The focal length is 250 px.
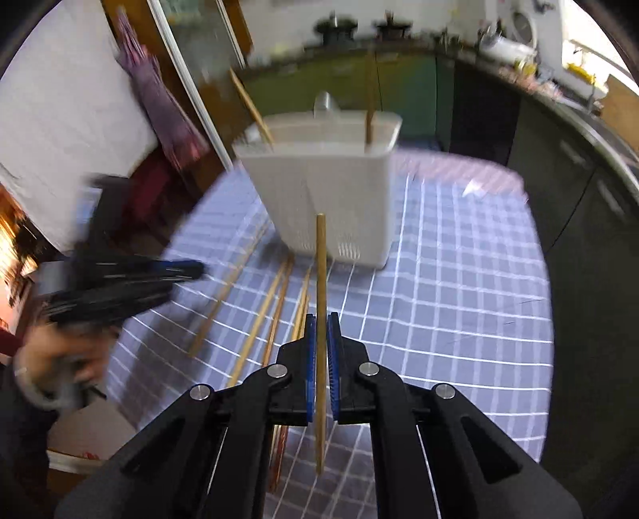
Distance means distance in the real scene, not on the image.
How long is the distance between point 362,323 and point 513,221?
266 millimetres

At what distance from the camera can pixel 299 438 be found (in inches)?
7.30

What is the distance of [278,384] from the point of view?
7.6cm

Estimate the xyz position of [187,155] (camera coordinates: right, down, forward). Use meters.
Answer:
(-0.710, -0.588, 1.112)

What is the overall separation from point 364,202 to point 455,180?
9.45 inches

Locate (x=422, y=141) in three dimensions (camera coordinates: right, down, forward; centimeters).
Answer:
(79.6, -92.2, 157.4)

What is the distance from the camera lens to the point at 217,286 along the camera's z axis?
1.017 feet

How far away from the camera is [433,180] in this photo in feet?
1.116

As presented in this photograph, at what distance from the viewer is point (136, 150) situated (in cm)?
85.3

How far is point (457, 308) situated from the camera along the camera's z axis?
0.225 metres

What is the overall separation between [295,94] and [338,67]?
343 millimetres

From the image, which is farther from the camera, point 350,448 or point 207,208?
point 207,208

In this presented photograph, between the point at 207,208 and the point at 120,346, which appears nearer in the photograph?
the point at 120,346

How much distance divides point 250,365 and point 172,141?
1223mm

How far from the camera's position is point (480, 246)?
0.846 feet

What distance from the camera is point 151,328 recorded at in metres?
0.292

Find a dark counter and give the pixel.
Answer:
(419, 50)

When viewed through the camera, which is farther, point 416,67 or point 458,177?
point 416,67
